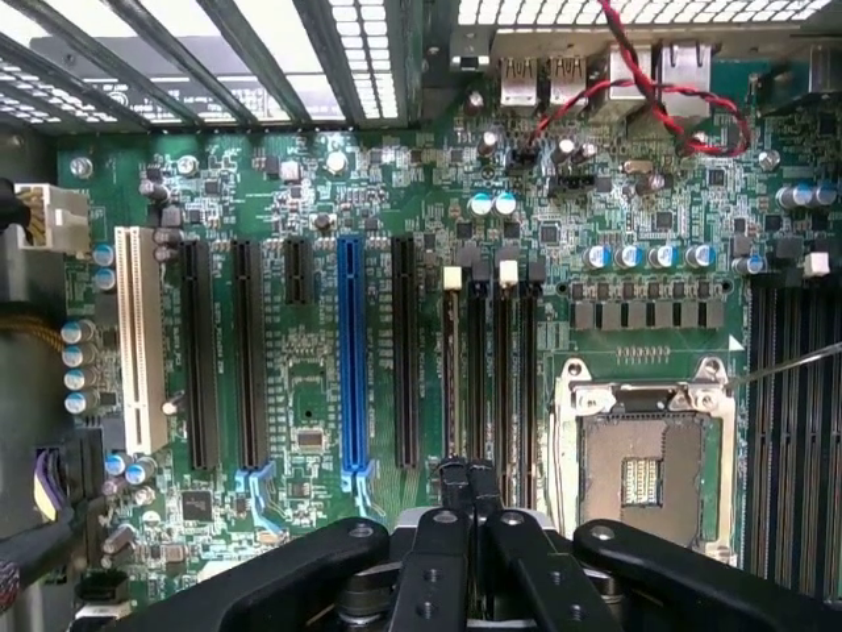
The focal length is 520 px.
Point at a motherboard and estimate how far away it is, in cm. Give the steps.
Location: (317, 315)
Endpoints: (65, 359), (750, 311)
Size in pixels = sqrt((750 - 65)^2 + (359 - 311)^2) = 687 px
Real size ≈ 27.0 cm
Depth = focal length * real size / size in pixels = 520 * 27.0 / 687 = 20.4 cm
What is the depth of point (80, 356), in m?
0.197
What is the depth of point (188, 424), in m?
0.201
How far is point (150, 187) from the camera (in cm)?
19.0
